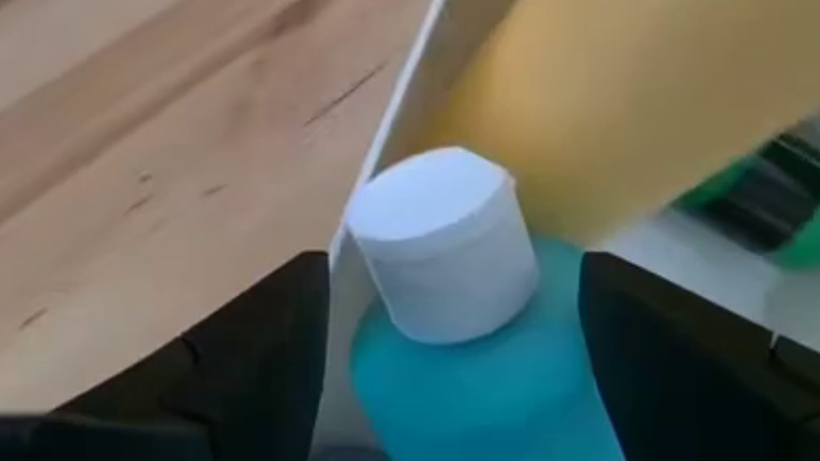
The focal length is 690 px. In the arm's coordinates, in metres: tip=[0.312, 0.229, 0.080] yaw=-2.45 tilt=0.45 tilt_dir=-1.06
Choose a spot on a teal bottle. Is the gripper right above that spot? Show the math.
Teal bottle: at (459, 375)
Where the gripper would land: (459, 288)
Error right in the image ≈ 0.000 m
Error up in the image ≈ -0.013 m
Image right, in the arm's axes = (cos(yaw), sin(yaw)) = (cos(-2.45), sin(-2.45)) = (-0.770, -0.638)
Image up, in the arm's axes = (-sin(yaw), cos(yaw)) = (0.638, -0.770)
Move = error right * image right + error up * image up = 0.000 * (-0.770, -0.638) + (-0.013) * (0.638, -0.770) = (-0.008, 0.010) m
Goal = tip + move = (0.312, 0.229) + (-0.008, 0.010) = (0.304, 0.239) m
Length of the move = sqrt((-0.008)^2 + 0.010^2) = 0.013 m
Lined up (within 0.02 m)? 0.013 < 0.02, so yes
